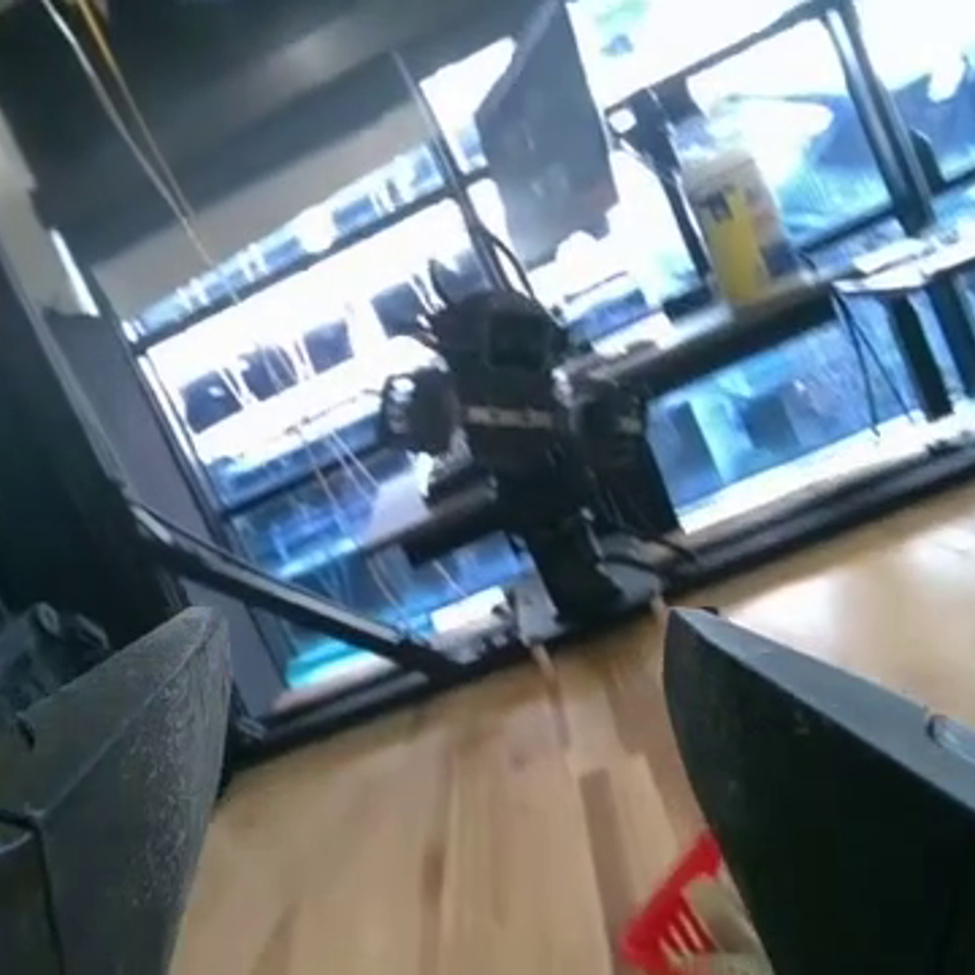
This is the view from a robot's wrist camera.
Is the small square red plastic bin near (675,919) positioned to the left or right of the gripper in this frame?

Right.

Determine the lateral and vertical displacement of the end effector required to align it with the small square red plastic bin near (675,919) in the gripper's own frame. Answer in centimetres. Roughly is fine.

Right by 10 centimetres, then down by 21 centimetres.

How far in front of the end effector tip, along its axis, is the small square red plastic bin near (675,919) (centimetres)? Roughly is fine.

15 centimetres.

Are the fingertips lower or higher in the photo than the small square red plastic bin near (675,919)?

Higher.

